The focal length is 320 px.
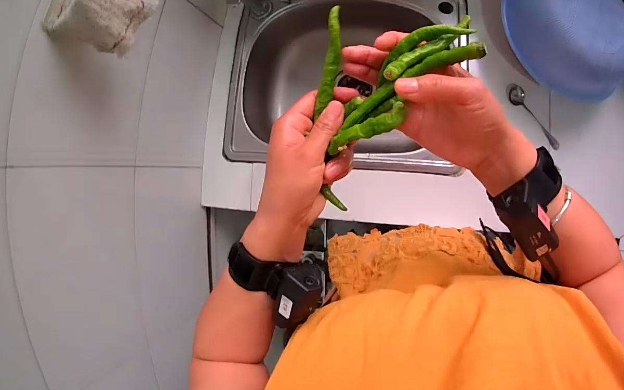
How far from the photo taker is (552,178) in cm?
21.4

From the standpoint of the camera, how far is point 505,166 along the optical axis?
0.225 metres

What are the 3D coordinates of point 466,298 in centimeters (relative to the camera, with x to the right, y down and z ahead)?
(11.8, 8.1, 21.7)

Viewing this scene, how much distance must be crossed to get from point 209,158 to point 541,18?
69.5cm

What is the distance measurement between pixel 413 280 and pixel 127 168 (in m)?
0.471

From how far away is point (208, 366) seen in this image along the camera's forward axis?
0.290m

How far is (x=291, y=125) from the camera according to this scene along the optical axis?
268 mm

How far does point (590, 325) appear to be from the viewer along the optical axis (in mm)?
154

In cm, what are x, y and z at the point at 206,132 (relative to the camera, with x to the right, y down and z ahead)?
(-23.8, -13.6, 67.4)

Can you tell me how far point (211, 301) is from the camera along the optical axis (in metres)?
0.300

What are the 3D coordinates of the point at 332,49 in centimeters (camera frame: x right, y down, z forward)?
(1.4, -12.4, 25.2)

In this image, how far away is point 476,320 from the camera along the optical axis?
0.193 metres

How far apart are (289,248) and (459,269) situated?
195 mm

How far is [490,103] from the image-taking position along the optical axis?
0.197 metres

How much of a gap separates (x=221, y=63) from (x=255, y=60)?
0.091 metres

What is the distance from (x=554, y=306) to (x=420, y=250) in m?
0.203

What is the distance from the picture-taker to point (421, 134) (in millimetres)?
256

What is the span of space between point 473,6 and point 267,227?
605mm
